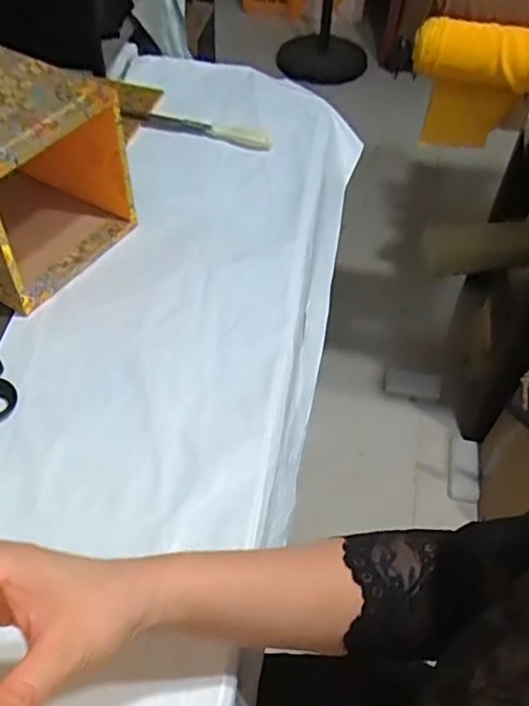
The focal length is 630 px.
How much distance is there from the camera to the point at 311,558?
15.15 inches

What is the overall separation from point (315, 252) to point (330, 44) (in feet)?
7.118

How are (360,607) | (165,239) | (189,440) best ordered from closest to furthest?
(360,607)
(189,440)
(165,239)

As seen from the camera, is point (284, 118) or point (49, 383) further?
point (284, 118)

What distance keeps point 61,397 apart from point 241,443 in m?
0.165

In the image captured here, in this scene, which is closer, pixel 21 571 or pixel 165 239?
pixel 21 571

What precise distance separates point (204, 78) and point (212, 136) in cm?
14.4

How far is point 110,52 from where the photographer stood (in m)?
1.389

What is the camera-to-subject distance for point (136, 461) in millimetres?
509

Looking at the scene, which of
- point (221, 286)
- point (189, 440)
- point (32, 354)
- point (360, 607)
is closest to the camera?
point (360, 607)

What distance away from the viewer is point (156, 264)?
0.696 meters

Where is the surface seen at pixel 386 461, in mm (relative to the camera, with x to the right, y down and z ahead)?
(269, 242, 1380)

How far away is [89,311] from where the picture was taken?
627 mm

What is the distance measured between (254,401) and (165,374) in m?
0.085

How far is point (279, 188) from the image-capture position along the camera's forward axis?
792mm

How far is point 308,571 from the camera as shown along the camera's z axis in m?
0.373

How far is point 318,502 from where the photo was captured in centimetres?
130.9

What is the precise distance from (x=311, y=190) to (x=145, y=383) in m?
0.366

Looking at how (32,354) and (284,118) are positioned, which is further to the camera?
(284,118)

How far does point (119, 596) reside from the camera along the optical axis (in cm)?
30.2

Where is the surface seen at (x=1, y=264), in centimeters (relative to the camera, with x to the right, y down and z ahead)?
(-23.9, -7.7, 59.0)

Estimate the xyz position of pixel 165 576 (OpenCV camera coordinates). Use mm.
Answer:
(-54, 122, 326)

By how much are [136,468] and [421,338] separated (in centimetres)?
130.3
